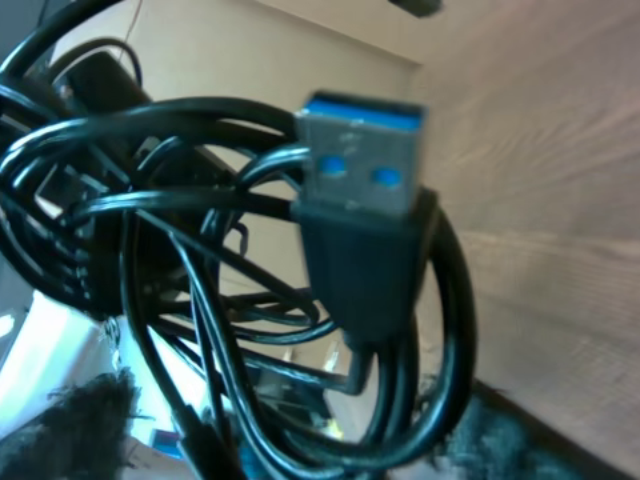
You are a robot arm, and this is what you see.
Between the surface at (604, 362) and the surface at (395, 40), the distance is 769 millimetres.
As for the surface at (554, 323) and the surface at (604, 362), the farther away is the surface at (554, 323).
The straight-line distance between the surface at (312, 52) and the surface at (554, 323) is 836 millimetres.
